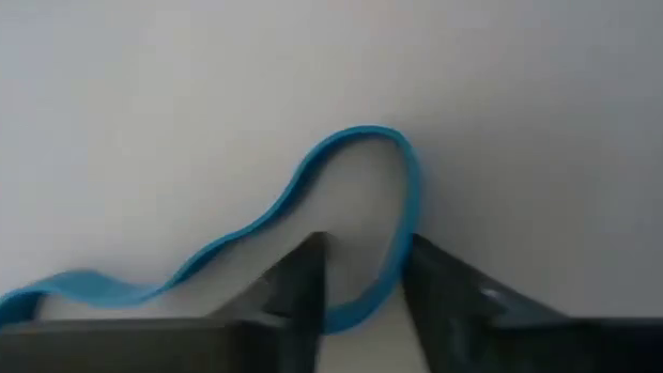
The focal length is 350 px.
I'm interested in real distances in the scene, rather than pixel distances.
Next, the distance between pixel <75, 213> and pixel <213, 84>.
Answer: roughly 2.6 in
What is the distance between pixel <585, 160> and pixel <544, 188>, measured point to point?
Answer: roughly 0.5 in
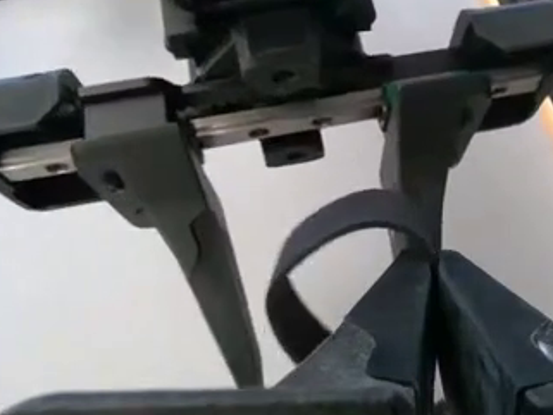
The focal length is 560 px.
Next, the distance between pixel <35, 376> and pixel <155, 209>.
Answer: roughly 9.6 in
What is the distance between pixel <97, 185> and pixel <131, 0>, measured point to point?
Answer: roughly 17.6 in
